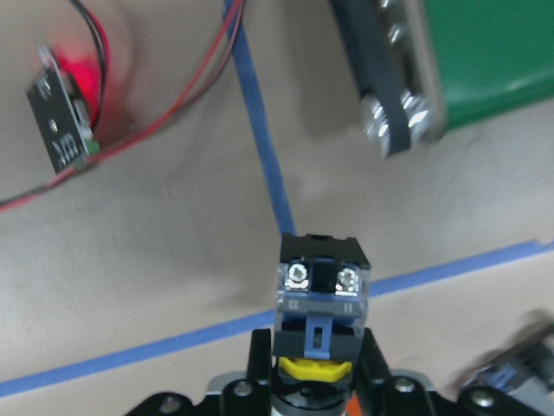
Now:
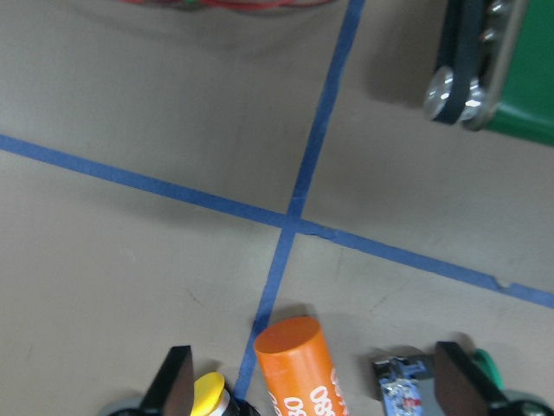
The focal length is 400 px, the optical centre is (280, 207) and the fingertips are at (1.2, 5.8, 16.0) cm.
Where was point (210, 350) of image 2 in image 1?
out of view
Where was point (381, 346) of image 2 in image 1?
[462, 366]
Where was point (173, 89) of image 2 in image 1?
[123, 254]
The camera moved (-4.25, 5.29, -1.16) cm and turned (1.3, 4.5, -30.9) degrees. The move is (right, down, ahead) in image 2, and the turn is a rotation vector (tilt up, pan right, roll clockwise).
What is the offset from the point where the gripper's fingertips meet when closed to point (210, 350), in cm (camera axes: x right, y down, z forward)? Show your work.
In image 1: out of view, so can't triangulate
Depth by eye ≈ 27.4 cm
Right of the camera = (x − centre x) × depth ÷ focal length = (210 − 280) × 27.4 ÷ 400 = -4.8 cm
Down from the camera = (y − centre y) × depth ÷ focal length = (350 − 207) × 27.4 ÷ 400 = 9.8 cm
From the fingertips = (right, down, depth) − fingertips = (-4.8, 9.8, 27.4) − (1.2, 5.8, 16.0) = (-6.0, 4.0, 11.4) cm
If I closed now, would that point be between the fingertips? no
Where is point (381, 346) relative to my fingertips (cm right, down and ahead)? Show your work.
In image 1: (462, 366)
Lens distortion: small
With the camera's turn undone = (462, 366) rotated by (-1.3, -4.5, 30.9) degrees = (321, 435)
Parallax in y = 435 − 346 = 89 px
Pixels from centre = 435 − 207 = 228 px
Depth = (focal length × move down − pixels from centre × move ahead) ÷ parallax = (400 × 5.29 − 228 × (-1.16)) ÷ 89 = (2116 − (-264.48)) ÷ 89 = 2380.48 ÷ 89 = 26.7 cm
Right of the camera = (x − centre x) × depth ÷ focal length = (381 − 280) × 26.7 ÷ 400 = 6.7 cm
Down from the camera = (y − centre y) × depth ÷ focal length = (346 − 207) × 26.7 ÷ 400 = 9.3 cm
From the fingertips = (right, down, depth) − fingertips = (6.7, 9.3, 26.7) − (1.2, 5.8, 16.0) = (5.5, 3.5, 10.7) cm
If I closed now, would that point be between the fingertips? no
